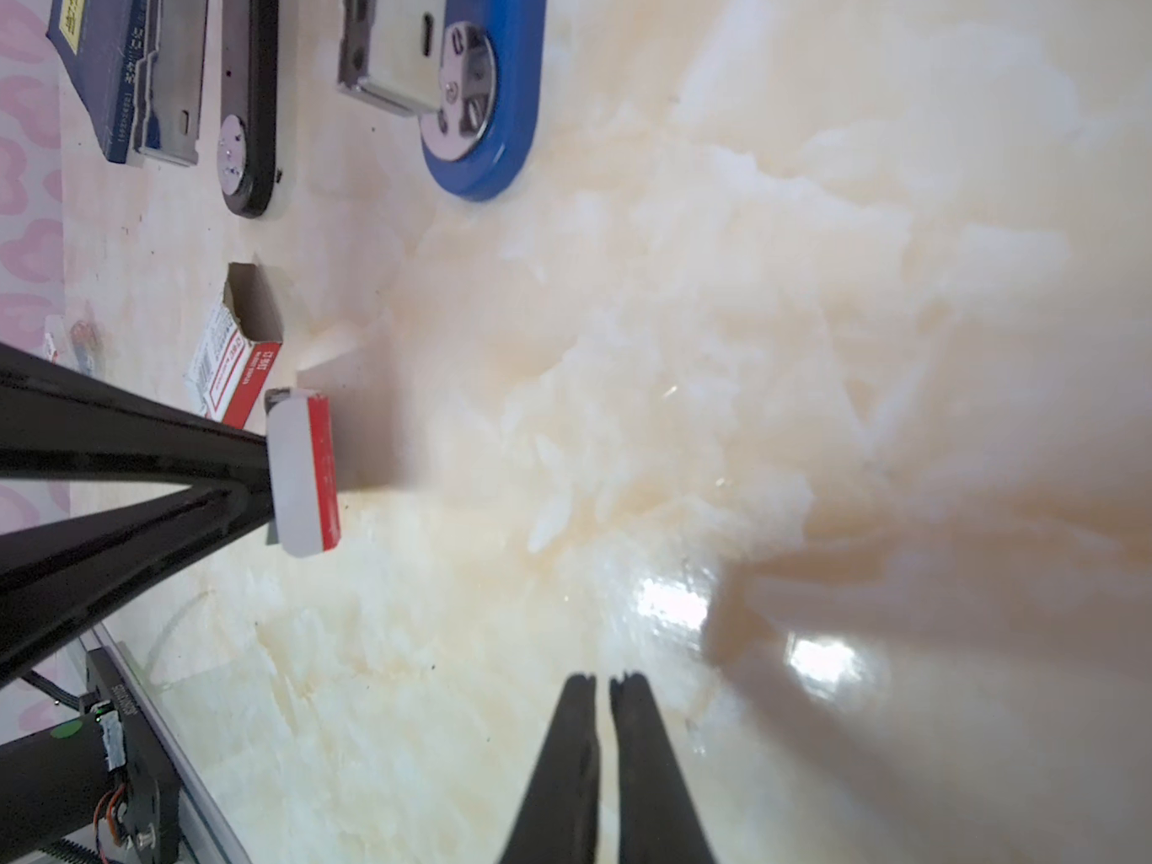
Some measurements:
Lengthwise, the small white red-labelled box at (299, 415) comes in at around 4.0 cm.
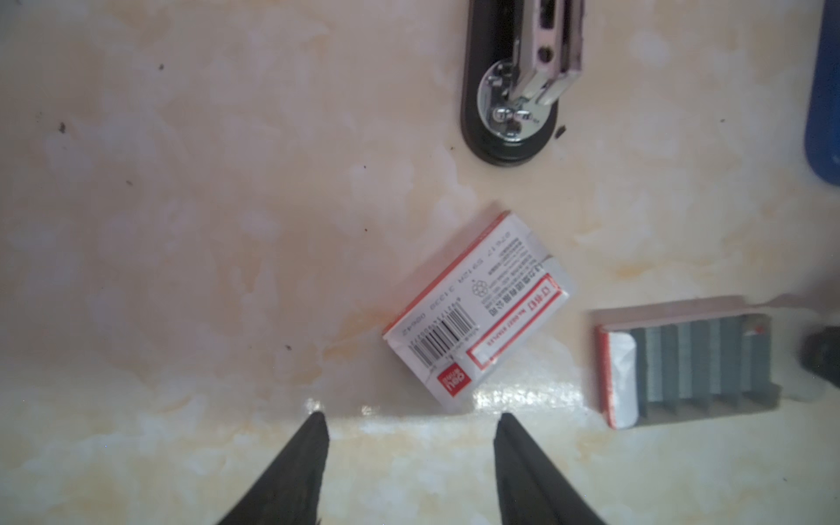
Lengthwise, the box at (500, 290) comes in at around 6.8 cm.
